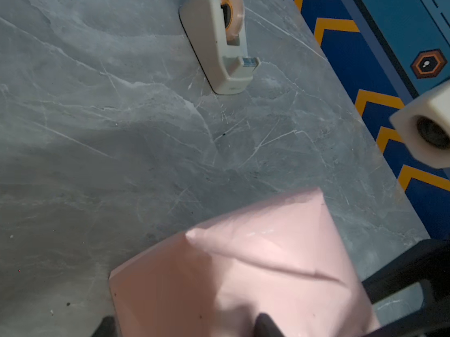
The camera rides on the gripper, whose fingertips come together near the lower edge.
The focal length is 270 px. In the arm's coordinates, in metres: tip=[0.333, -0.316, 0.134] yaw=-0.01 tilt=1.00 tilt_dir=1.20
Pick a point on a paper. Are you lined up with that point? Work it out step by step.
Paper: at (228, 295)
Where the gripper would land if it went straight down: (184, 333)
Gap right in the image ≈ 0.007 m
Gap up in the image ≈ 0.011 m
Image right, in the arm's axes = (cos(yaw), sin(yaw)) = (cos(-0.01), sin(-0.01)) = (1.000, -0.010)
Image up, in the arm's axes = (-sin(yaw), cos(yaw)) = (0.010, 1.000)
Move = gap right · image right + gap up · image up = 0.007 · (1.000, -0.010) + 0.011 · (0.010, 1.000) = (0.007, 0.011) m
Target = tip + move = (0.333, -0.316) + (0.007, 0.011) = (0.340, -0.305) m
Distance to move = √(0.007² + 0.011²) = 0.013 m
Lined up (within 0.02 m)? 0.013 < 0.02, so yes
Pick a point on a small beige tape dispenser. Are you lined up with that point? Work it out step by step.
Small beige tape dispenser: at (221, 34)
Where the gripper would land if it went straight down: (184, 333)
Gap right in the image ≈ 0.088 m
Gap up in the image ≈ 0.272 m
Image right, in the arm's axes = (cos(yaw), sin(yaw)) = (cos(-0.01), sin(-0.01)) = (1.000, -0.010)
Image up, in the arm's axes = (-sin(yaw), cos(yaw)) = (0.010, 1.000)
Move = gap right · image right + gap up · image up = 0.088 · (1.000, -0.010) + 0.272 · (0.010, 1.000) = (0.091, 0.271) m
Target = tip + move = (0.333, -0.316) + (0.091, 0.271) = (0.424, -0.045) m
Distance to move = √(0.091² + 0.271²) = 0.286 m
Lined up (within 0.02 m)? 0.286 ≥ 0.02, so no
